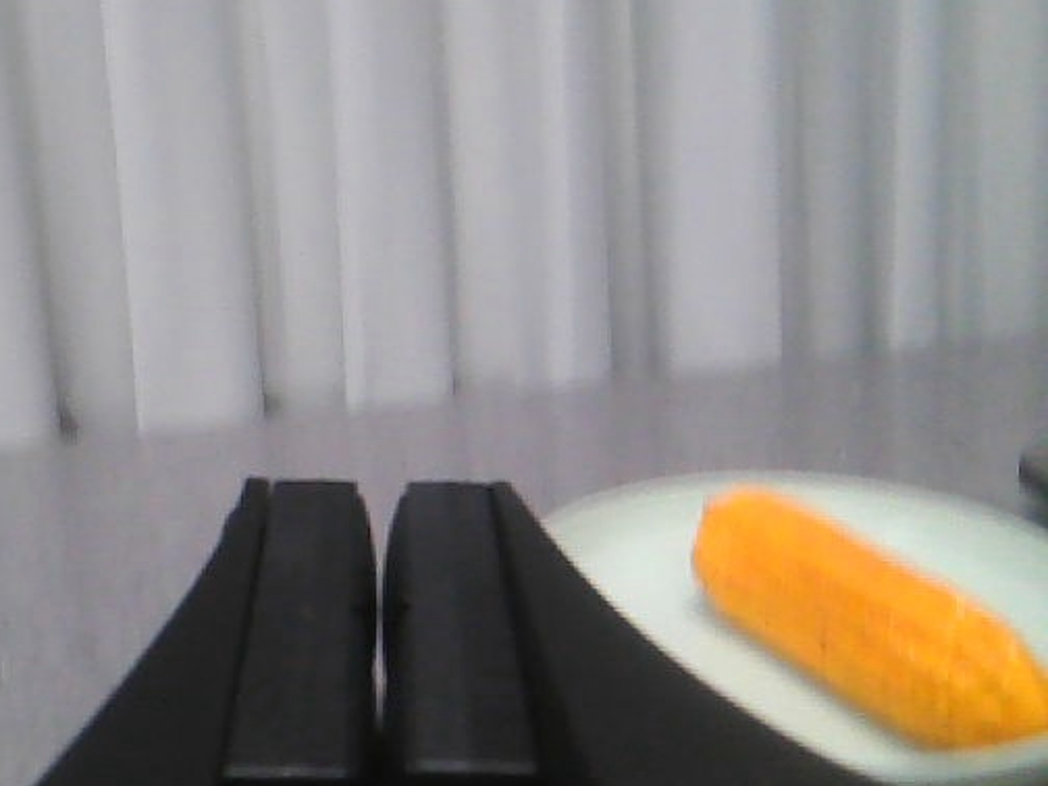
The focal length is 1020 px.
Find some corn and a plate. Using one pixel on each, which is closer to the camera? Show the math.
Corn: at (878, 631), depth ≈ 31.2 cm
Plate: at (629, 537), depth ≈ 43.3 cm
Comparison: 31.2 < 43.3
Answer: corn
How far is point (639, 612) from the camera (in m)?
0.393
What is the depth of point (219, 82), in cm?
70.1
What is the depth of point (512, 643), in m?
0.089
